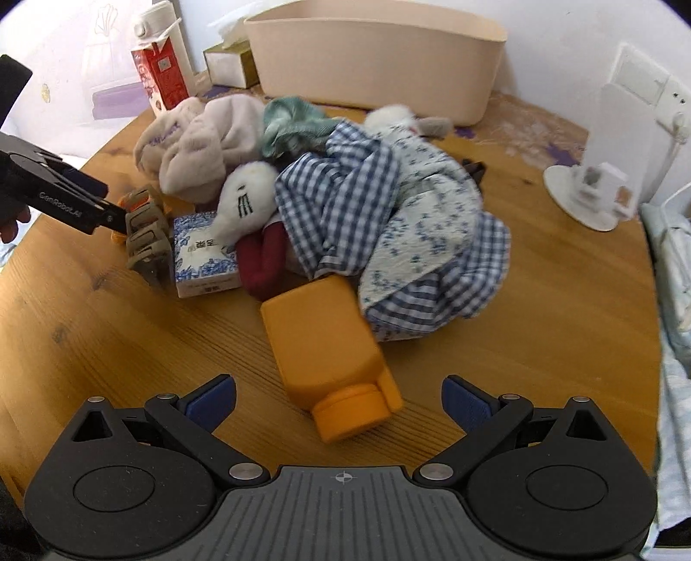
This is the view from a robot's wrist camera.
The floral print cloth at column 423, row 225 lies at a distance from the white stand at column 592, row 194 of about 8 inches.
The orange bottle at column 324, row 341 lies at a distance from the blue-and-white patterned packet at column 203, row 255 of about 4 inches.
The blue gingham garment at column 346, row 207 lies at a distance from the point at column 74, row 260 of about 11 inches.
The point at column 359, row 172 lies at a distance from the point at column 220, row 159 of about 4 inches.
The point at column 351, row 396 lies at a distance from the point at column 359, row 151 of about 5 inches.
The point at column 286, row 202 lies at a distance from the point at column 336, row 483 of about 5 inches.
